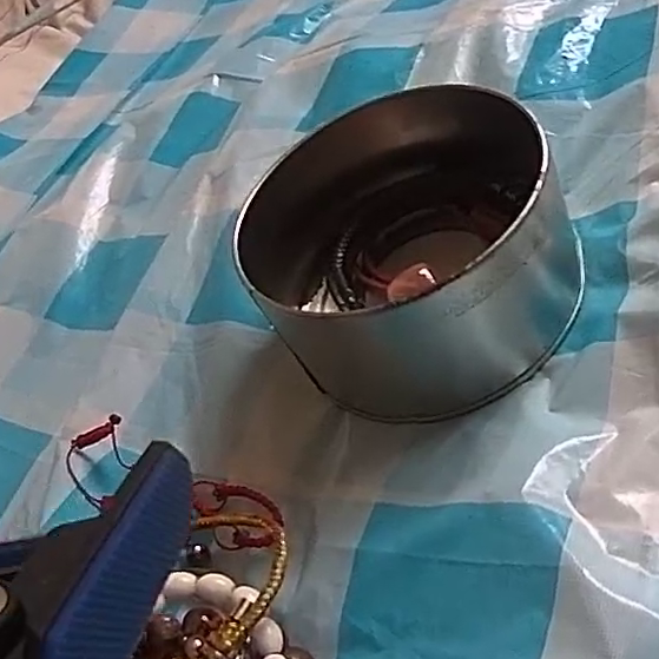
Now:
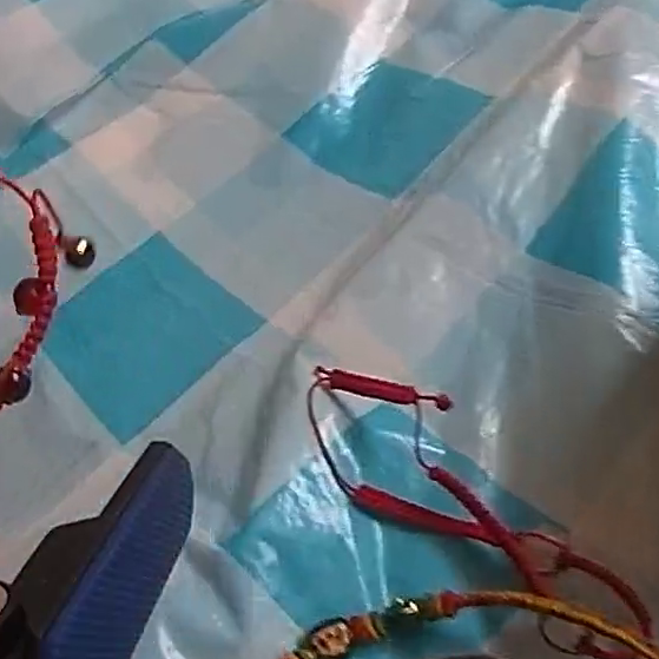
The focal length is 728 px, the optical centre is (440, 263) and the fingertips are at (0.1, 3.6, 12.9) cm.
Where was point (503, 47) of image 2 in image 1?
[172, 196]
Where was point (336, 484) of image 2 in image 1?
[88, 502]
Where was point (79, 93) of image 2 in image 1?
out of view
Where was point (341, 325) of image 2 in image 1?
[81, 413]
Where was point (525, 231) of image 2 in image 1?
[183, 311]
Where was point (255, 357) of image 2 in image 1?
[46, 459]
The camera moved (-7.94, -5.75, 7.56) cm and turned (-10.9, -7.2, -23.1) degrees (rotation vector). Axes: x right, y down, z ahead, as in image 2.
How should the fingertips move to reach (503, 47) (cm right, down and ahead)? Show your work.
Match in image 1: (172, 196)
Lens distortion: too large to triangulate
Depth by eye ~ 26.8 cm
Right of the camera ~ 2.4 cm
Down from the camera ~ -8.2 cm
Offset = (right, down, depth) - fingertips = (2.4, -8.2, 26.8) - (0.1, 3.6, 12.9) = (2.3, -11.8, 13.9) cm
Between the fingers? no
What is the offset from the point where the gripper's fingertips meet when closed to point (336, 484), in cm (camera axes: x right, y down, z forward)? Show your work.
Match in image 1: (88, 502)
Lens distortion: large, but it mostly cancels out here
Without the rotation = (88, 502) rotated by (10.9, 7.2, 23.1) degrees = (167, 225)
Shift in y = 225 - 484 = -259 px
Pixels from centre = 225 - 263 = -38 px
Depth = (focal length * move down - pixels from centre * move ahead) / shift = (728 * (-5.75) - (-38) * 7.56) / (-259) = (-4186 - (-287.28)) / (-259) = -3898.72 / (-259) = 15.1 cm
Right of the camera ~ -2.3 cm
Down from the camera ~ 4.8 cm
Offset = (right, down, depth) - fingertips = (-2.3, 4.8, 15.1) - (0.1, 3.6, 12.9) = (-2.4, 1.2, 2.2) cm
Between the fingers? no
